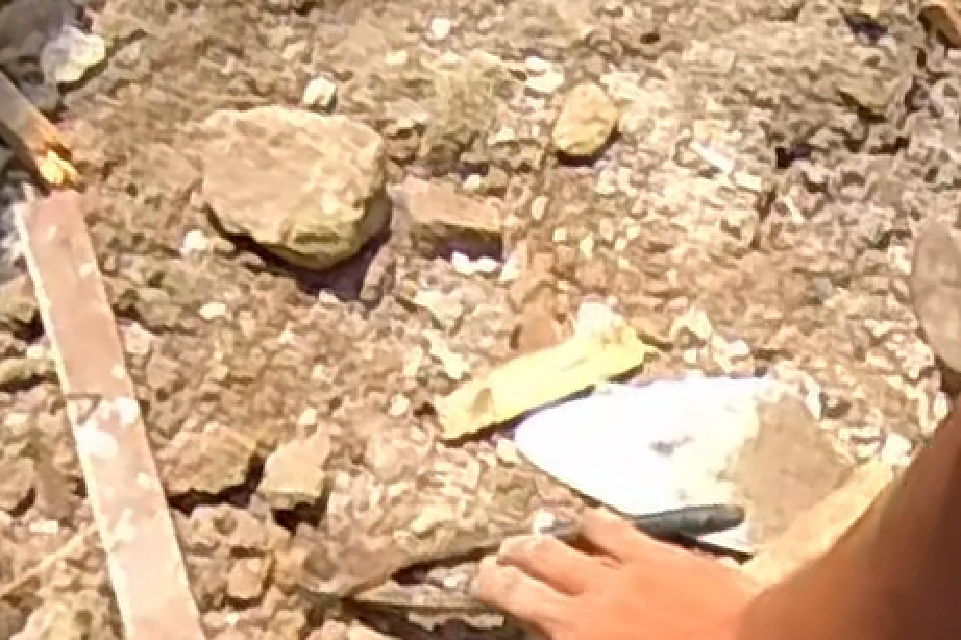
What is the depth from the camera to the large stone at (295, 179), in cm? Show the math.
Opposite edges: (200, 188), (387, 188)
True size across the line of sight: about 10.5 cm
Size in the image = 387 - 200 = 187 px
Focal length: about 1500 px
Depth = focal length * true size / size in the image = 1500 * 10.5 / 187 = 84.2 cm
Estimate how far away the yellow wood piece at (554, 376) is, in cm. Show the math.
Opposite edges: (437, 425), (640, 339)
True size across the line of sight: about 12.1 cm
Size in the image = sqrt((640 - 437)^2 + (425 - 339)^2) = 220 px
Depth = focal length * true size / size in the image = 1500 * 12.1 / 220 = 82.5 cm
